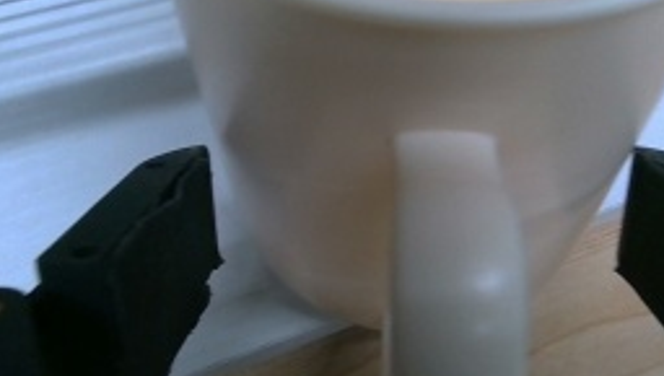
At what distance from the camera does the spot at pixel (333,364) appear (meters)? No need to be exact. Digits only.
0.14
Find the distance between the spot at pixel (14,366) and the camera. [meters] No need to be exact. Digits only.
0.06
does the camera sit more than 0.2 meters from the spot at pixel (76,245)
No.
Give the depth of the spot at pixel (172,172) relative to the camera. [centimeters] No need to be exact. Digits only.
9
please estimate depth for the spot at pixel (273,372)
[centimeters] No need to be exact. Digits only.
14
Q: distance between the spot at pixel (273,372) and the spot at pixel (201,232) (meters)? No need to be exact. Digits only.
0.06
